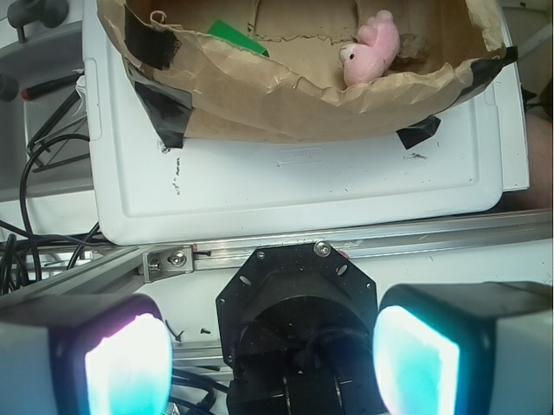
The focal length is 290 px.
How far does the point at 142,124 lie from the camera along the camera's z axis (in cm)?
28.3

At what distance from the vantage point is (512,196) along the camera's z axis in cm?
28.0

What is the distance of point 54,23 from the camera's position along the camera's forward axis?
28.4 centimetres

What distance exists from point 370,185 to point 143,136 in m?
0.231

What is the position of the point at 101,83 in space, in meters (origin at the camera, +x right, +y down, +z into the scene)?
(-0.166, -0.132, 0.283)

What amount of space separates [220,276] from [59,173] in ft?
0.738

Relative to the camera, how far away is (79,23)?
0.285 metres

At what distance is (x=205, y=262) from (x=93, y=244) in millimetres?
126

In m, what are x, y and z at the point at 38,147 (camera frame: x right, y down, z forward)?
(-0.275, -0.078, 0.330)

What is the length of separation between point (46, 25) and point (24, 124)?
0.121 meters

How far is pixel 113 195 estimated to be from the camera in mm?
281

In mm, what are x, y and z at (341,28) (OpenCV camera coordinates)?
(81, -191, 287)

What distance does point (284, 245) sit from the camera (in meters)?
0.275

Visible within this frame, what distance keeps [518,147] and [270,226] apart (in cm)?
27.7

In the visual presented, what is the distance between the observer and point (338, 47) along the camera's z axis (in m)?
0.288

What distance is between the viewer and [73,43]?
0.298 metres

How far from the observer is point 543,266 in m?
0.281

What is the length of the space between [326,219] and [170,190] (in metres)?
0.155
